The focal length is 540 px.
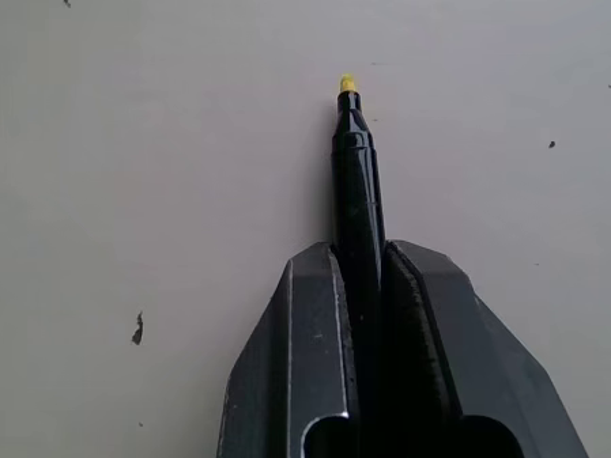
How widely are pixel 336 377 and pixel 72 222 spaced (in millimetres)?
68

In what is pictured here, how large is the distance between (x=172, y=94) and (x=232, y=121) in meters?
0.015

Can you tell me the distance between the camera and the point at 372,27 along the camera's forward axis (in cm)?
13.2

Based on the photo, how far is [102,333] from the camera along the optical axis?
9.6cm

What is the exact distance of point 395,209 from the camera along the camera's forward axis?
114 millimetres

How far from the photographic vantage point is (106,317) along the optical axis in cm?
9.8

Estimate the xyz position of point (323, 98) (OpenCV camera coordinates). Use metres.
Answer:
(0.004, -0.030, 0.123)

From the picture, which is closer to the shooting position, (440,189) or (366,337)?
(366,337)

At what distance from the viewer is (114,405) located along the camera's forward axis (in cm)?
9.1

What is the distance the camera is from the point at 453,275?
0.258ft

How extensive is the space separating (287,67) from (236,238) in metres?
0.045

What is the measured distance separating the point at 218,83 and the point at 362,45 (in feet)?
0.118

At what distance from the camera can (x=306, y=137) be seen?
11.8cm

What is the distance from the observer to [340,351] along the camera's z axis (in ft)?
0.216

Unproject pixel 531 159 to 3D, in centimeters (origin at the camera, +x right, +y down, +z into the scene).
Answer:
(5.0, -1.5, 12.0)

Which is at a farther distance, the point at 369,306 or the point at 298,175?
the point at 298,175
